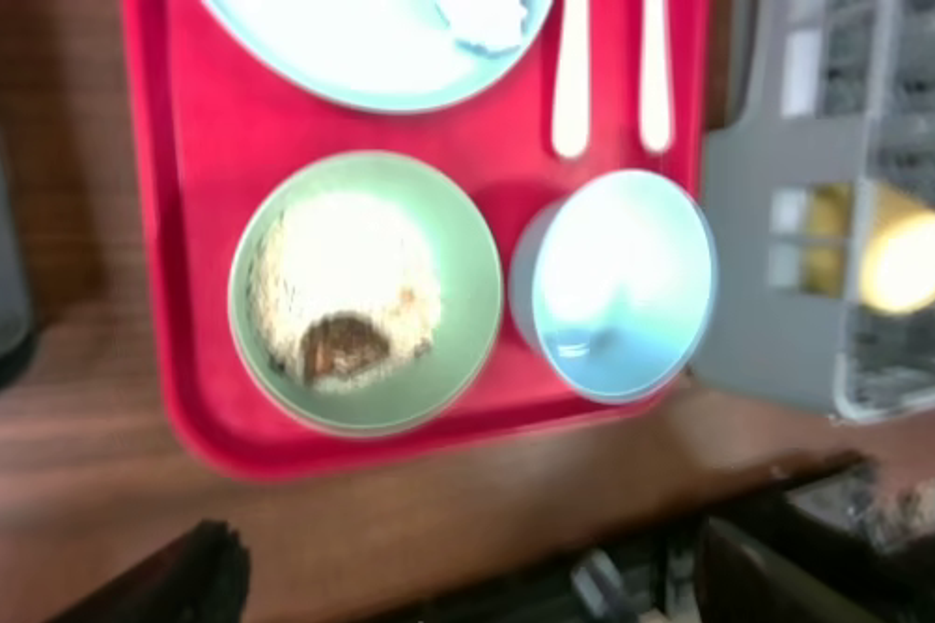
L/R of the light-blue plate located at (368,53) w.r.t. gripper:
left
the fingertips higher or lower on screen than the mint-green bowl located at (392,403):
lower
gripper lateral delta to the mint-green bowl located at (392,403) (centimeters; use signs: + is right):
-3.7
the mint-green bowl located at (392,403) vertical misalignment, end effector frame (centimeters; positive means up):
-8.2
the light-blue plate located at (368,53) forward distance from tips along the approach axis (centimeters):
23.8
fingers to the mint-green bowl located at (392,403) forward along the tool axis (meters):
0.174
